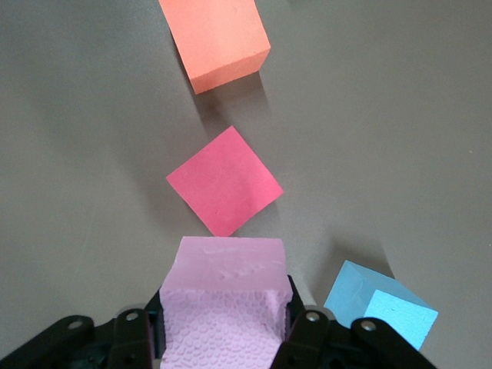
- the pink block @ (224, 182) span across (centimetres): 5.9
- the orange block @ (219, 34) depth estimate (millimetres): 198
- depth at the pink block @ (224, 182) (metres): 0.210
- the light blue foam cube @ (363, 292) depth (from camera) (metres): 0.247
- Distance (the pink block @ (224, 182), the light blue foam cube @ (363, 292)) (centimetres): 14.9
